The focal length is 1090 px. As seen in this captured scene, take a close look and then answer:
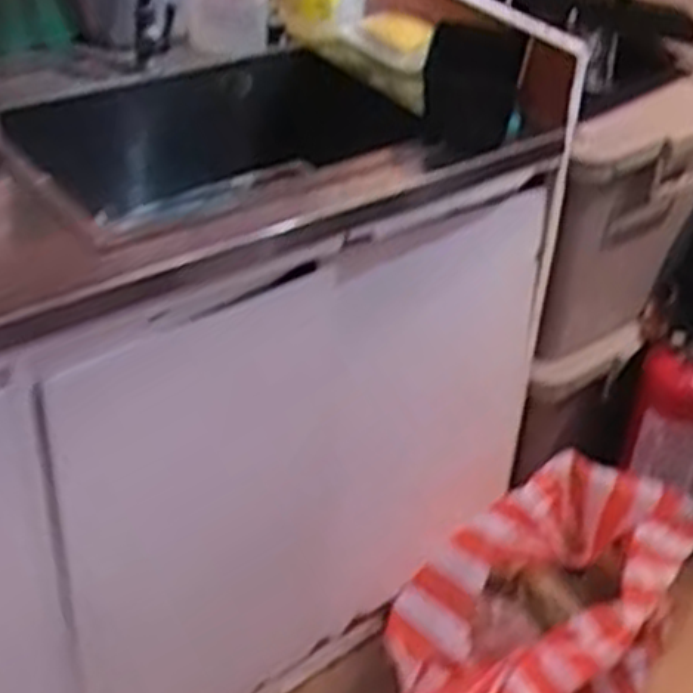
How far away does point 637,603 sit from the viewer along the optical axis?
139.4 cm

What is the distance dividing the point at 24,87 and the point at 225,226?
13.18 inches

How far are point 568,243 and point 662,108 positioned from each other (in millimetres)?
227

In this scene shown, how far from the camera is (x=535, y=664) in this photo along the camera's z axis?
1.392m

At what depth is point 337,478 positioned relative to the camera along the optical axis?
1449 mm

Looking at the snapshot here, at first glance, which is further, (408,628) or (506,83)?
(408,628)

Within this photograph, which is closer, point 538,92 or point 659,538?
point 538,92

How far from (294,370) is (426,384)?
8.40 inches

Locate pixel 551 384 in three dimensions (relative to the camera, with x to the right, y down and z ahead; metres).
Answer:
(0.296, 0.055, 1.559)

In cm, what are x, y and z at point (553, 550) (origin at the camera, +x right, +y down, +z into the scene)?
(28.6, 28.1, 150.0)

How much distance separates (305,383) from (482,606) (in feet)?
1.315

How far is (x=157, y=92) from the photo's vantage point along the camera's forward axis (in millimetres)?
1392

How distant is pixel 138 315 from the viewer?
1038 millimetres

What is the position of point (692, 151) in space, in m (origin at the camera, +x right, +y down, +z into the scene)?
(0.472, -0.266, 1.460)

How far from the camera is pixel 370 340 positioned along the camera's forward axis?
1319 mm

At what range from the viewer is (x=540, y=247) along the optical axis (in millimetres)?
1391

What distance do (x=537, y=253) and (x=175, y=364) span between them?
0.505m

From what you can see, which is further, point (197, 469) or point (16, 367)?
point (197, 469)

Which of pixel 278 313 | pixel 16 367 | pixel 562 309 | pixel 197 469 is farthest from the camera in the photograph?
pixel 562 309

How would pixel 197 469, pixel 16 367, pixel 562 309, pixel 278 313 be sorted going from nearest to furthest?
pixel 16 367 → pixel 278 313 → pixel 197 469 → pixel 562 309

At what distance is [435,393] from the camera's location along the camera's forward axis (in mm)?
1442

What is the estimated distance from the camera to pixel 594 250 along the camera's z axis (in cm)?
148.9

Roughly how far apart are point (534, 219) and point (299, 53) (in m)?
0.392
